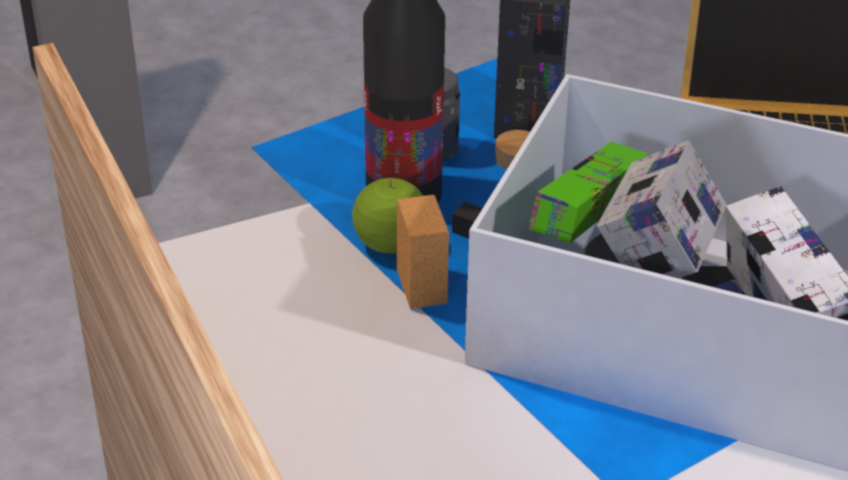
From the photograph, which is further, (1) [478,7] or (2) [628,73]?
(1) [478,7]

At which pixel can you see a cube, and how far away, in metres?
(464, 219), 1.658 metres

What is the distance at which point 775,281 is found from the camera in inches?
57.01

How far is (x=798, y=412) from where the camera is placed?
1382mm

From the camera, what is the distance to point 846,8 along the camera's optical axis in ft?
5.88

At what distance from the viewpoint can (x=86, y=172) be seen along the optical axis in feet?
4.45

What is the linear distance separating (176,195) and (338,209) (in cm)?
150.4

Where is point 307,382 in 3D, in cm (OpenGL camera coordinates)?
(-11.6, -14.1, -148.8)

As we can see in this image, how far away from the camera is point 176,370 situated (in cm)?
118.8

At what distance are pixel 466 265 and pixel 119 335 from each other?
39.8cm

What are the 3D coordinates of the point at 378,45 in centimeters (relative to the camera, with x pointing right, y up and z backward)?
(-4.8, 20.4, -157.6)

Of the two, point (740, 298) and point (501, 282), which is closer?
point (740, 298)

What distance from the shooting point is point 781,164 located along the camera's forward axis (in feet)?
5.19

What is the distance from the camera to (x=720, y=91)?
186.2 cm

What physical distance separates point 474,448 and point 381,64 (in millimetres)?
429

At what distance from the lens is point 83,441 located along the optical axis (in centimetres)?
258.8

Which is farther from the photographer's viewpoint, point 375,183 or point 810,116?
point 810,116

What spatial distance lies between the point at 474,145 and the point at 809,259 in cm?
49.7
